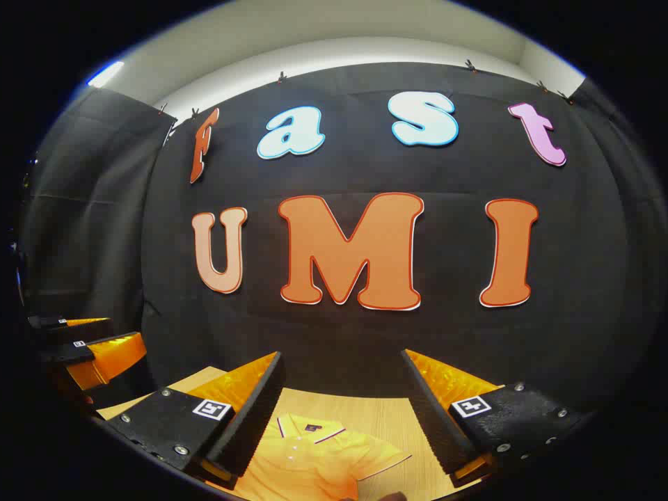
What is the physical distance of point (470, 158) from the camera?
0.413m

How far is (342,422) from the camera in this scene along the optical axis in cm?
40.9

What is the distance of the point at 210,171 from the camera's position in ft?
2.002

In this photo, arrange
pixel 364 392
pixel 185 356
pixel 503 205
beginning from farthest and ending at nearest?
pixel 185 356 → pixel 364 392 → pixel 503 205

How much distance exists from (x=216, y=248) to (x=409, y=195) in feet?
1.799

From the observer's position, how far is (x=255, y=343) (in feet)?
1.923

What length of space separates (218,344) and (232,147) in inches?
29.20

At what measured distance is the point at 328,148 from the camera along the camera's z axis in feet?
1.645

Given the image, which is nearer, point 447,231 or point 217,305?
point 447,231

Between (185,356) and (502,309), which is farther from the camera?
(185,356)

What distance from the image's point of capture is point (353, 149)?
485 millimetres

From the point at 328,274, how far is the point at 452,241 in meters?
0.293

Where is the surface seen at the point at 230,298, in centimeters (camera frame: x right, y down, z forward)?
(-30.5, 16.0, 59.5)

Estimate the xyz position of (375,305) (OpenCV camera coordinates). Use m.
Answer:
(0.094, 0.140, 0.487)

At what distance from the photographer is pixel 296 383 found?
56.3 cm

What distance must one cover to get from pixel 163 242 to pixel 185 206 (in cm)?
16.2

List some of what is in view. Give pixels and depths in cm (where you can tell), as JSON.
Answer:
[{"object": "shirt", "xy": [316, 460]}, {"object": "table", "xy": [385, 413], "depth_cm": 43.7}]

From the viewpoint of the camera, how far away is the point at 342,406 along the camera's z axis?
487 mm
